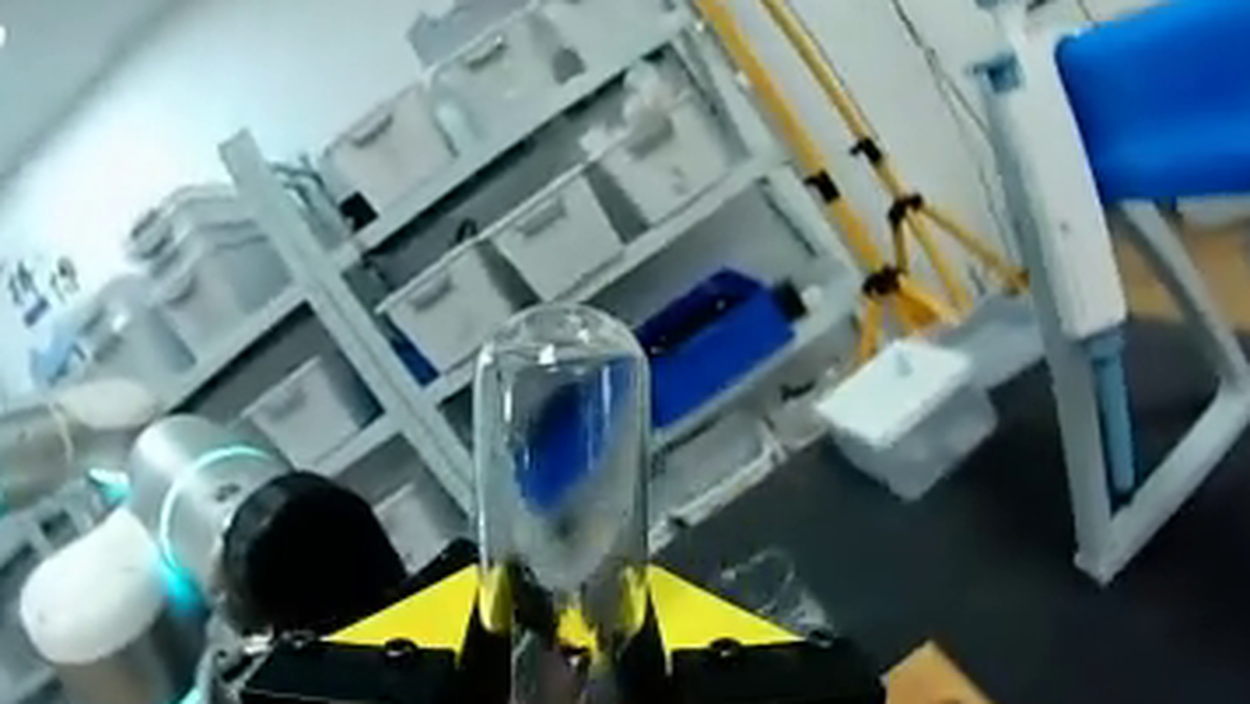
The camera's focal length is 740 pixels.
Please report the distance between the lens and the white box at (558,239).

It's roughly 174.6 centimeters from the lens.

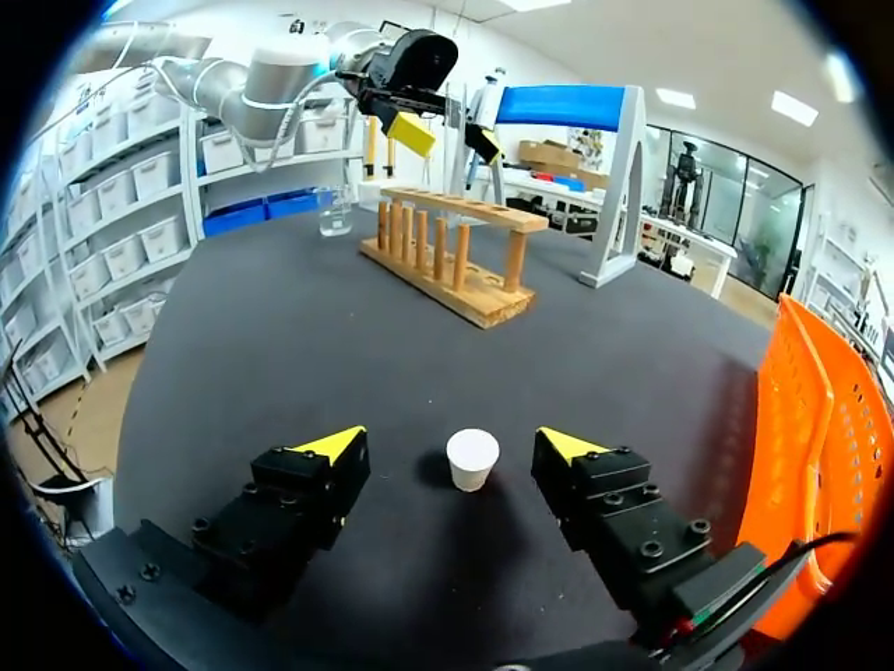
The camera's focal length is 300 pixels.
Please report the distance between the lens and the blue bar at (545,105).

It's roughly 32.4 centimeters from the lens.

